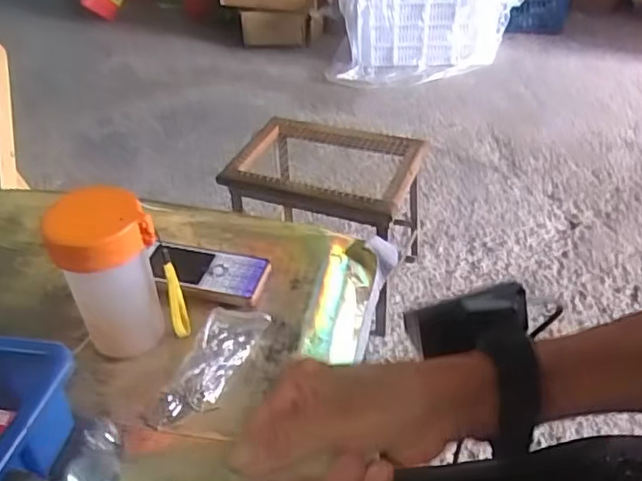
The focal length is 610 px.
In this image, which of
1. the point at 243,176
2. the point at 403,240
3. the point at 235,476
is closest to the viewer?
the point at 235,476

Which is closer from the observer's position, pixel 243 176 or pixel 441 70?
pixel 243 176

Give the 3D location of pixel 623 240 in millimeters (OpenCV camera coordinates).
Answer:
(688, -1, 1392)

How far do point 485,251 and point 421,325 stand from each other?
112.4cm

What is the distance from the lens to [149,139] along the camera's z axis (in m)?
1.849

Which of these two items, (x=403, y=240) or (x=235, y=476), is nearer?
(x=235, y=476)

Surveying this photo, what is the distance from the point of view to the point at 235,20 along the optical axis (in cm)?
239.4

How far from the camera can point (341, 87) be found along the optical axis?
7.036 ft

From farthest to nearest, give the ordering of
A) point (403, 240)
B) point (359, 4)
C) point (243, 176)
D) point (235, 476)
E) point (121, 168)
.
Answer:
point (359, 4), point (121, 168), point (403, 240), point (243, 176), point (235, 476)

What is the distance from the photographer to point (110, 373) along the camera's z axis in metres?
0.497

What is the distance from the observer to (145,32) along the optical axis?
8.208 ft

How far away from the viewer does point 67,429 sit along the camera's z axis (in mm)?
448

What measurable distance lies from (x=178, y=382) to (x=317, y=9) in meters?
2.090

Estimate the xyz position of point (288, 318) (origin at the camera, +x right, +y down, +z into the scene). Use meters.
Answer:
(-0.028, 0.068, 0.535)

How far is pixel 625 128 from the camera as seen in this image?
1.795 meters

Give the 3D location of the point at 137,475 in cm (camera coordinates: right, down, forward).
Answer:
(-9.1, 11.7, 30.4)

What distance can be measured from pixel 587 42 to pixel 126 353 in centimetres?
235.6

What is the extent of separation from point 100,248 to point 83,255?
14 mm

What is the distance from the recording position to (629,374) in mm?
316

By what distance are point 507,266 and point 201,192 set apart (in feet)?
2.604

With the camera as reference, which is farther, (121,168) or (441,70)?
(441,70)

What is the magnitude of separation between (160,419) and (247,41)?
2.173m

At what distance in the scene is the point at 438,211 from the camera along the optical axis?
5.022 ft
